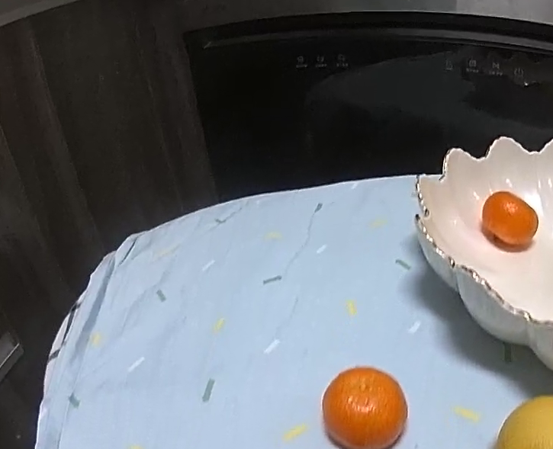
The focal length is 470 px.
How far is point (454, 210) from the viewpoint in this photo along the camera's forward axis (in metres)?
0.351

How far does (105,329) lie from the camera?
0.337 meters

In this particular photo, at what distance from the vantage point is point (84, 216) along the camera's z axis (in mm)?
568

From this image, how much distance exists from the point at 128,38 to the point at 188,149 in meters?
0.208

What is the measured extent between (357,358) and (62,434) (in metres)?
0.196

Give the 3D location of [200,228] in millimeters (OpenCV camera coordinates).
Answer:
(-73, 2, 449)

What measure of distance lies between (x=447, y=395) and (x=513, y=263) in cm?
14.0

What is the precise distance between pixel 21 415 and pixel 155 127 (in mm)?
436

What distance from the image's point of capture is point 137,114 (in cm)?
64.4

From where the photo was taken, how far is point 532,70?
0.476 m

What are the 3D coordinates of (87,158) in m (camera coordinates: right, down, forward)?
(-0.240, -0.095, 0.565)

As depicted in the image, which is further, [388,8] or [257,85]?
[257,85]

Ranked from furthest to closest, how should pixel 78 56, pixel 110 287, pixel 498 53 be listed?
pixel 78 56
pixel 498 53
pixel 110 287

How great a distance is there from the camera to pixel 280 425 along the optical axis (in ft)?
0.801

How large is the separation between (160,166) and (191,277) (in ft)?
1.198

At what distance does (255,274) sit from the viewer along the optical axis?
0.373 m

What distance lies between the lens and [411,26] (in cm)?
51.5

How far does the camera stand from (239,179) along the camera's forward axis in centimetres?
73.8

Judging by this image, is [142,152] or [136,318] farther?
[142,152]

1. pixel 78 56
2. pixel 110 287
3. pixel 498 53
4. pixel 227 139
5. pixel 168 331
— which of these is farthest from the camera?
pixel 227 139

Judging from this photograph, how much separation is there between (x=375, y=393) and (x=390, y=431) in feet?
0.069

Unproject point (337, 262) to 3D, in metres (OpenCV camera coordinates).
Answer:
(0.048, 0.030, 0.371)

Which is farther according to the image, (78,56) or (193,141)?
(193,141)
